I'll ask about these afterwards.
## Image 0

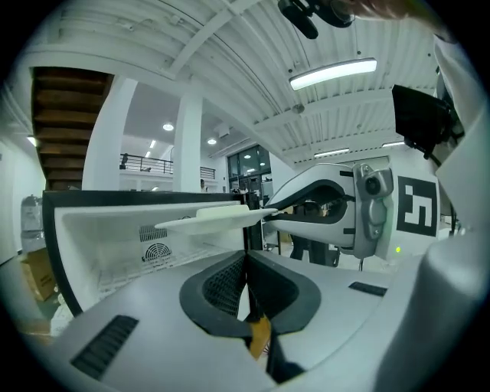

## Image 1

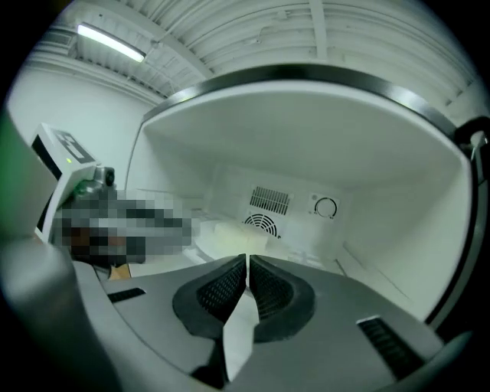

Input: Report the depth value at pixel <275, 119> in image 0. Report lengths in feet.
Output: 10.6 ft
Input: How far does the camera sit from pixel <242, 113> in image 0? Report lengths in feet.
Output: 10.2 ft
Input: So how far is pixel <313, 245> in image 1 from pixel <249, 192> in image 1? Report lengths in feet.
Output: 1.1 ft
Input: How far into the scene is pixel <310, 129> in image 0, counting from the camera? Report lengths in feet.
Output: 12.8 ft
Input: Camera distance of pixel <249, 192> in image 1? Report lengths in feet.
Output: 1.5 ft
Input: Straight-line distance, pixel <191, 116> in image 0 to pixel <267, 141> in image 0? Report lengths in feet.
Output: 10.8 ft
